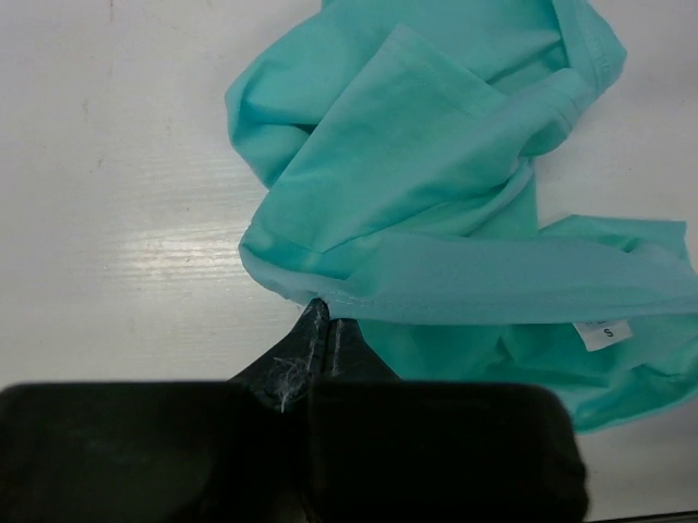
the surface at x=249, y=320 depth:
28.5 centimeters
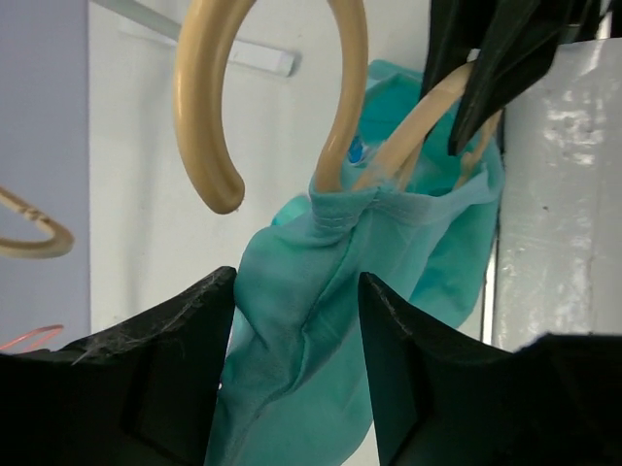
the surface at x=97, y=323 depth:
73.8 centimeters
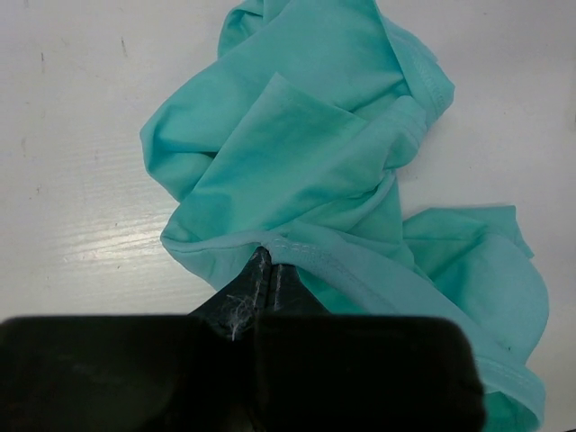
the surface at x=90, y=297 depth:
27.5 centimeters
